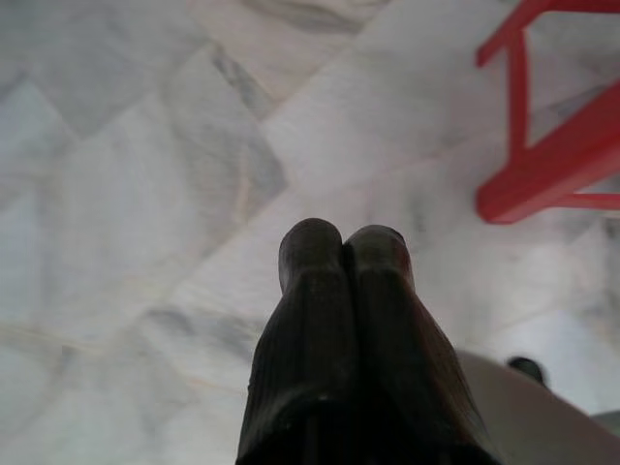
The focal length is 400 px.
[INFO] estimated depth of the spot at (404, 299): 65 mm
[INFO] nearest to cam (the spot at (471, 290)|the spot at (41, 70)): The spot at (471, 290)
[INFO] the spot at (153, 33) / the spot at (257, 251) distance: 527 mm
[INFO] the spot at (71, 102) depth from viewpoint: 811 mm
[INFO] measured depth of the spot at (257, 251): 674 mm
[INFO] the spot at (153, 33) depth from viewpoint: 815 mm
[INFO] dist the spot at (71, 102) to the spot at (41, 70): 102 mm
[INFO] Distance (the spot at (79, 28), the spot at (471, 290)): 941 mm
